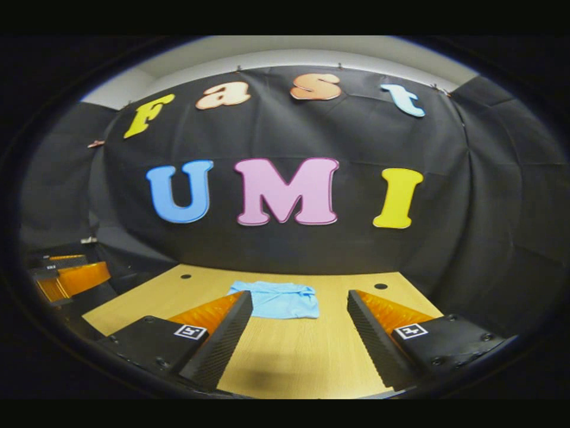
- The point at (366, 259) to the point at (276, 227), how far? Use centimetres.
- Approximately 41.9cm.
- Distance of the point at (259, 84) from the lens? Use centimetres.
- Maybe 66.2cm.
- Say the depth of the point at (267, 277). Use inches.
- About 33.4in from the camera.
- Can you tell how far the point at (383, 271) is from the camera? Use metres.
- Depth: 0.765m.
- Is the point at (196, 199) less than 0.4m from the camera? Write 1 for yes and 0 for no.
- 0
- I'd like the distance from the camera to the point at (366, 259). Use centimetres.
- It's about 75.3cm away.
